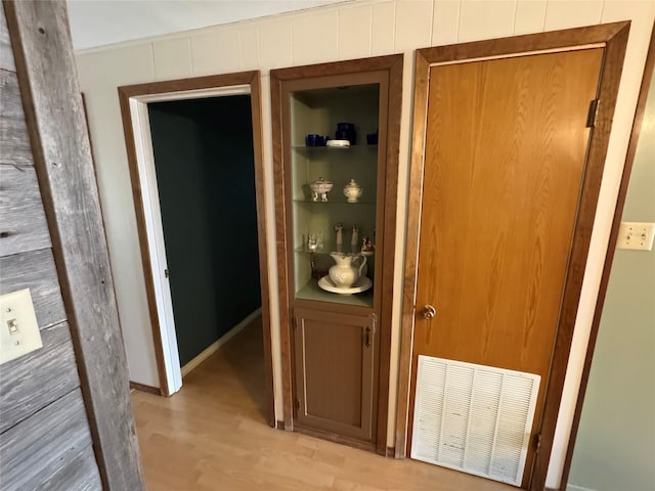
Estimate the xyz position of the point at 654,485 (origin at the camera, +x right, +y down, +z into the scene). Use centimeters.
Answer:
(147, 108, 147)

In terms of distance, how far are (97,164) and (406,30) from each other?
6.34 ft

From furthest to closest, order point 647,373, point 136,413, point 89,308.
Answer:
point 136,413 → point 647,373 → point 89,308

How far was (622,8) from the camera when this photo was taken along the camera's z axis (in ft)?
3.77

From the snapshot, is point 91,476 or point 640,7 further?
point 640,7

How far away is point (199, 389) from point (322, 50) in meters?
2.37

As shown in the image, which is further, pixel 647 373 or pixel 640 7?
pixel 647 373

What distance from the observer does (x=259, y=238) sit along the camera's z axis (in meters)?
1.79

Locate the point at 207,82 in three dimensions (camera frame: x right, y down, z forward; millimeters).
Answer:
(-618, -839, 1681)

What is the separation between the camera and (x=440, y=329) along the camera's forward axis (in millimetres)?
1610

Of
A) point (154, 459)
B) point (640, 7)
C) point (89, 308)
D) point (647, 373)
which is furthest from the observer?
point (154, 459)

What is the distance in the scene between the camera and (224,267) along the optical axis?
3047 mm

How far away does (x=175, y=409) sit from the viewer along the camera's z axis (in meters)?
2.23

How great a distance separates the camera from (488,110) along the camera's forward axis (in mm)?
1361

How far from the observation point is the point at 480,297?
4.98 ft

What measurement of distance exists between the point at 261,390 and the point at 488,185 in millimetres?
2049

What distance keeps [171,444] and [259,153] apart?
5.86 ft

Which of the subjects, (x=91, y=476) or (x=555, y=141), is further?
(x=555, y=141)

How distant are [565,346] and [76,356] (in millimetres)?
1756

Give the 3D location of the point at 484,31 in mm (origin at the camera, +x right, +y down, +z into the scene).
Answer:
(619, -845, 1289)

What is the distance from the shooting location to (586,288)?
4.55 ft

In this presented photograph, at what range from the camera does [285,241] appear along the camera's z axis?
174 centimetres

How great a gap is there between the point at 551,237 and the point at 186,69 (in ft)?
6.34
